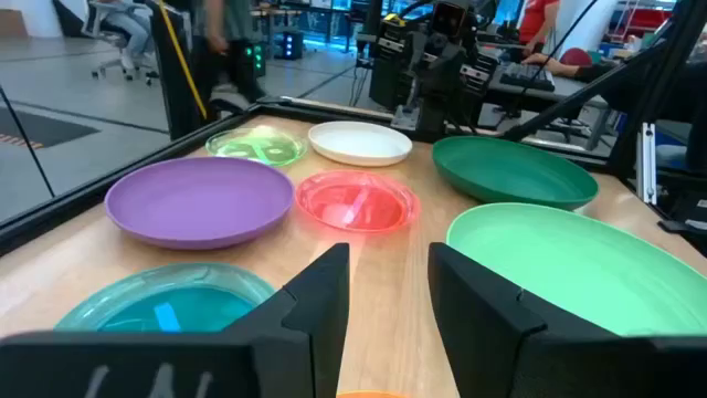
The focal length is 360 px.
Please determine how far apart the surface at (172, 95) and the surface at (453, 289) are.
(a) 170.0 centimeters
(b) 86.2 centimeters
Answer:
(a) 170.0 centimeters
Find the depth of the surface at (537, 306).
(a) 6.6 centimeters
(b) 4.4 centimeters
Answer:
(a) 6.6 centimeters
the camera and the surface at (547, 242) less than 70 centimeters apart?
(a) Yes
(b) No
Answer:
(a) Yes
